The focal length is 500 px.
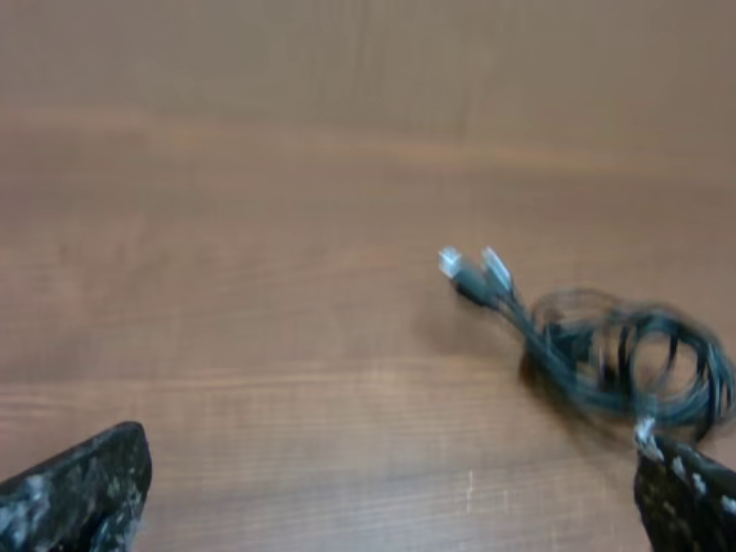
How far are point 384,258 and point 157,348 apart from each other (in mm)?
179

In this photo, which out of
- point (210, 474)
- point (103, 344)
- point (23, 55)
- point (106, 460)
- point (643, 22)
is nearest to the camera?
point (106, 460)

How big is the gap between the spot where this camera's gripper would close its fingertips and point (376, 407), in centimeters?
19.4

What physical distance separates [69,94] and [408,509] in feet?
1.72

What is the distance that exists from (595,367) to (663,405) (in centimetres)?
5.1

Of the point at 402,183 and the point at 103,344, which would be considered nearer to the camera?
the point at 103,344

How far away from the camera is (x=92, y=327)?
0.988 ft

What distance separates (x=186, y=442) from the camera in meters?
0.25

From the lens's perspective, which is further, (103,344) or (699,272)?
(699,272)

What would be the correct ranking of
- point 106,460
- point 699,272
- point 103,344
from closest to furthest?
1. point 106,460
2. point 103,344
3. point 699,272

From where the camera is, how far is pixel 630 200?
56.9 centimetres

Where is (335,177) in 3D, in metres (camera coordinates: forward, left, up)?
(0.492, 0.032, 0.097)

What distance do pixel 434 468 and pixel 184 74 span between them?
0.47 m

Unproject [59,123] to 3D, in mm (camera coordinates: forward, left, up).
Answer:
(490, 293, 145)

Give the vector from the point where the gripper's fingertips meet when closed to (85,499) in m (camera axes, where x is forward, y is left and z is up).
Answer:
(-0.016, 0.049, 0.000)

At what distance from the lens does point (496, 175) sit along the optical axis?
556 mm

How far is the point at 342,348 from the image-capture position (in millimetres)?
317

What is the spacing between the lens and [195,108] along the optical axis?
0.56 metres

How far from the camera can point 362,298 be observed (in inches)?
14.11

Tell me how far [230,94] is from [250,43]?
58 millimetres

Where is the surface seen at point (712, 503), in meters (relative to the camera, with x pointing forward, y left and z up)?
(0.070, -0.051, -0.034)

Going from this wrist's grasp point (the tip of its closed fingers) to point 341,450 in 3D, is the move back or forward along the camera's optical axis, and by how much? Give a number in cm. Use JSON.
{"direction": "forward", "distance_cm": 16.6}

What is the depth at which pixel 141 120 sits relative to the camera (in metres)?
0.52

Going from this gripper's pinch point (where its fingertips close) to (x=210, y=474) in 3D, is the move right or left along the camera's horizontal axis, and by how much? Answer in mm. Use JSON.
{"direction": "left", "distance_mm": 80}

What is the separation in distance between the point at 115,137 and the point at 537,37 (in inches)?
18.75

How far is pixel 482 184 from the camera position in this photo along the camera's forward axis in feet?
1.75
